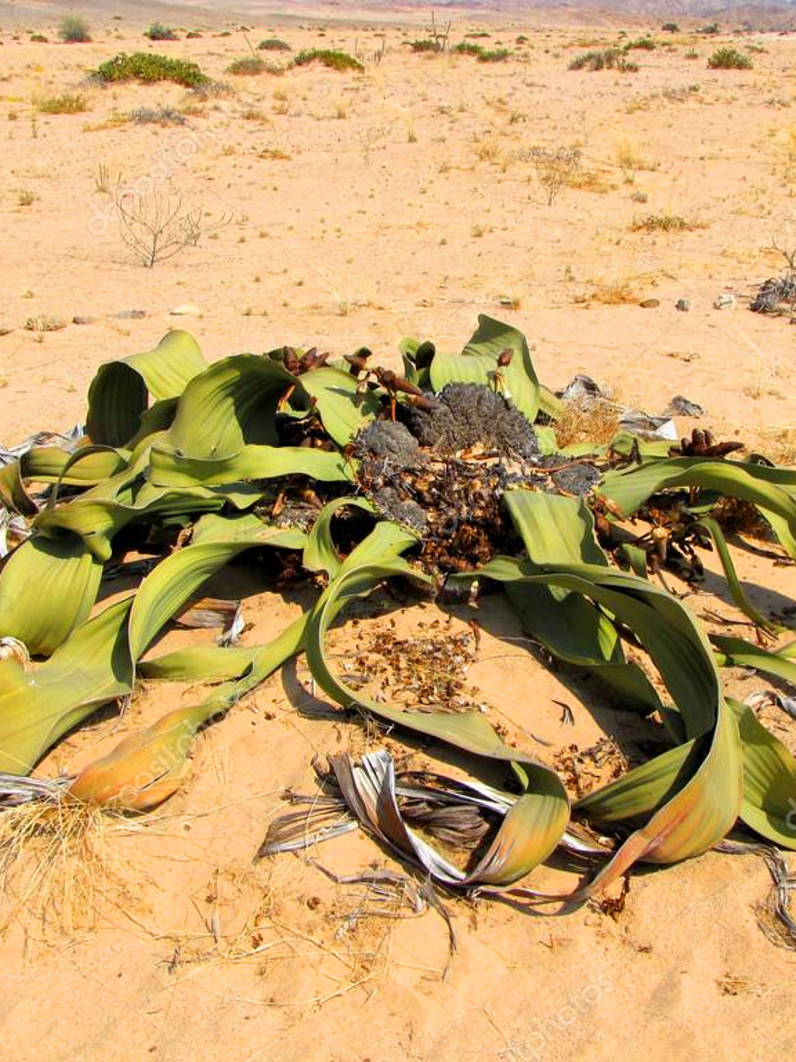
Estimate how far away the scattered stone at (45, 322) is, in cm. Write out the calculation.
Opposite edges: (23, 323), (66, 323)
Actual size ~ 23.0 cm
Size in the image = 66 - 23 = 43 px
Focal length ~ 920 px
Distance = focal length * actual size / size in the image = 920 * 23.0 / 43 = 492.1 cm
